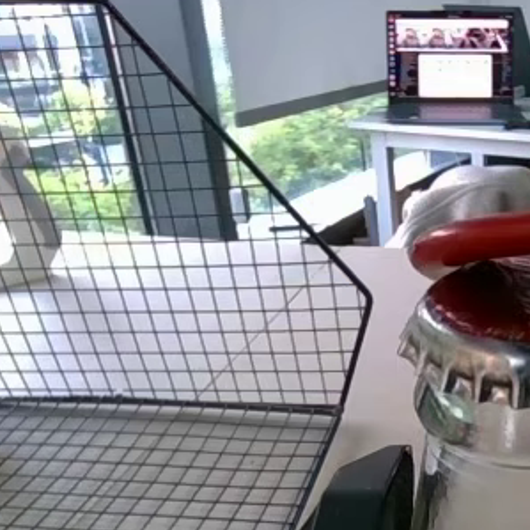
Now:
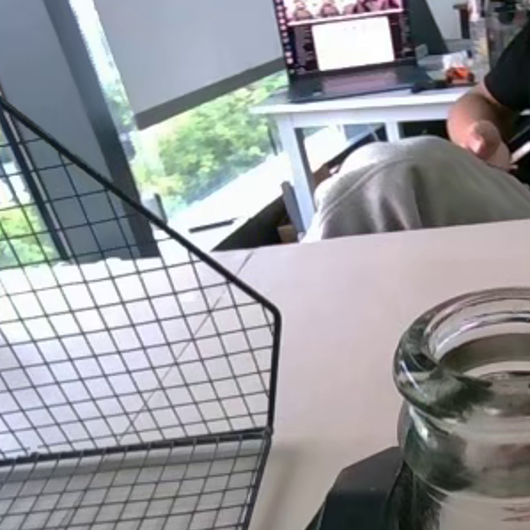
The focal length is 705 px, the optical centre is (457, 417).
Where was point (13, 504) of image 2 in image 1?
[94, 437]
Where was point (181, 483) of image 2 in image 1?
[252, 442]
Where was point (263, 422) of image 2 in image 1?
[335, 400]
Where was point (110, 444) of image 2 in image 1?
[190, 397]
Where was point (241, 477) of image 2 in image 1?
[309, 447]
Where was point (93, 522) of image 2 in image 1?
[165, 464]
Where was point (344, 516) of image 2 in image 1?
on the gripper
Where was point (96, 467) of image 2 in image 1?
[174, 416]
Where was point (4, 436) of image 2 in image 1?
[95, 375]
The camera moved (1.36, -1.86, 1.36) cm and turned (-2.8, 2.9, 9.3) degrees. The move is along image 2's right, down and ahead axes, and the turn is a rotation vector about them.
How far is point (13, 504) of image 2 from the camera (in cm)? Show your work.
In image 1: (94, 437)
Lens distortion: too large to triangulate
Depth by eye ≈ 34.6 cm
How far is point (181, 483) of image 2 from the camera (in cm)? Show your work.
In image 1: (252, 442)
Lens distortion: small
With the camera's turn undone = (252, 442) rotated by (2.8, -2.9, -9.3) degrees = (217, 444)
Shift in y = 444 − 483 = -39 px
Pixels from centre = 444 − 417 = 27 px
Depth = (focal length × move down − pixels from centre × move ahead) ÷ shift = (705 × (-1.86) − 27 × 1.36) ÷ (-39) = (-1311.3 − 36.72) ÷ (-39) = -1348.02 ÷ (-39) = 34.6 cm
